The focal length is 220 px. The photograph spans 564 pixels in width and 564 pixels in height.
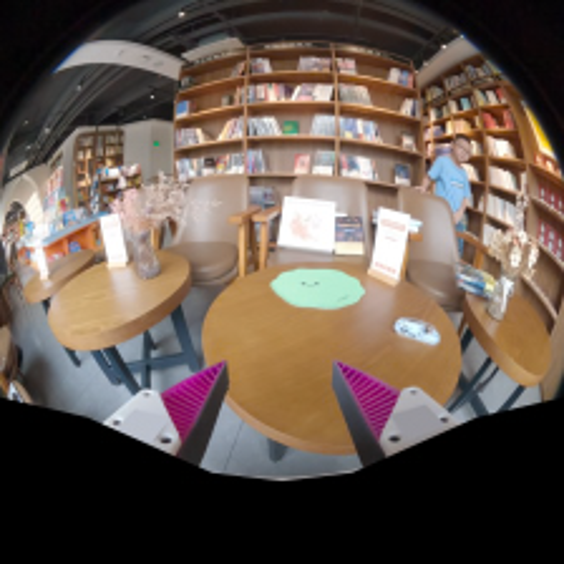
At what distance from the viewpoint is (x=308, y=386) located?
31.6 centimetres

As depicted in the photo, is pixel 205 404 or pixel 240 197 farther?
pixel 240 197

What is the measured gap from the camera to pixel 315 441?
229 mm

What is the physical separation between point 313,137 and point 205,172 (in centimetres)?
120.1

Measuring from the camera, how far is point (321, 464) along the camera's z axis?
55.2cm

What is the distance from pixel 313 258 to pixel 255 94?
1824 millimetres

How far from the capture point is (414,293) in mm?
573

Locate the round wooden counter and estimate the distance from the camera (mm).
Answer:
[303,366], 355 mm

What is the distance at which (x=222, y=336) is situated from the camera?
41.4 cm

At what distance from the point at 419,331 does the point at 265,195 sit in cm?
201.8

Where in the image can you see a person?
[451,182]

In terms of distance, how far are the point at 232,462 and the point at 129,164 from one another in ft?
21.70

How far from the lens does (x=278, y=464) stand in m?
0.56

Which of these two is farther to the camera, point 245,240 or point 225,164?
point 225,164

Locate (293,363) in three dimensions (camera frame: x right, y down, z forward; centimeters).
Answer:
(1.9, 14.1, 35.9)

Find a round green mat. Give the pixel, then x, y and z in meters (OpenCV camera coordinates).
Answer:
(318,288), at (0.098, 0.019, 0.592)

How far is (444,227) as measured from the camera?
107.6cm

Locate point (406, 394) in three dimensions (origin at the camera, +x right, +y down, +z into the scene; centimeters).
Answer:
(6.6, 6.0, 9.2)

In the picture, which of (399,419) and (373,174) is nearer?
(399,419)

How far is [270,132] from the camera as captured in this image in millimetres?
1746
